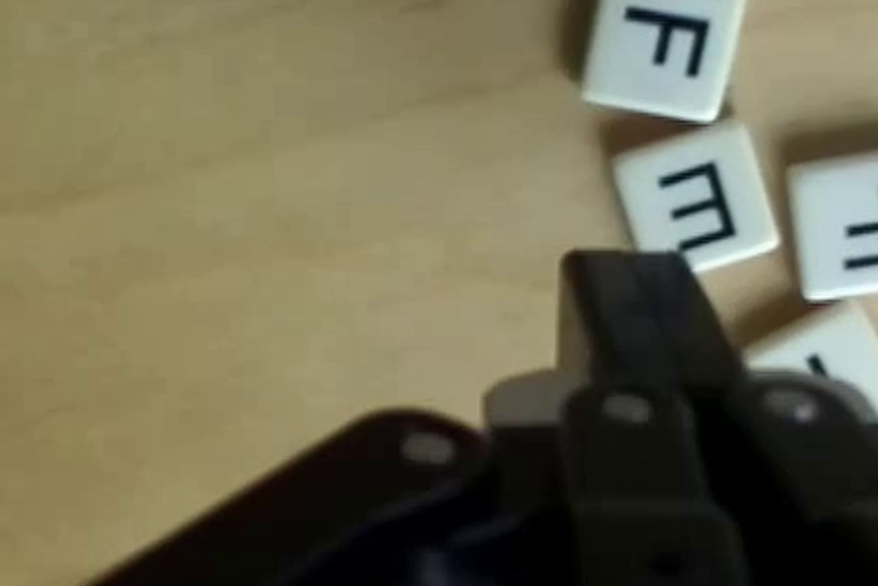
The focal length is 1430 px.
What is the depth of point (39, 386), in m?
0.207
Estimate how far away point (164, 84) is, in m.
0.195
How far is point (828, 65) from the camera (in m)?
0.190
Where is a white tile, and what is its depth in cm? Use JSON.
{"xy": [666, 20], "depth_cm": 18.5}
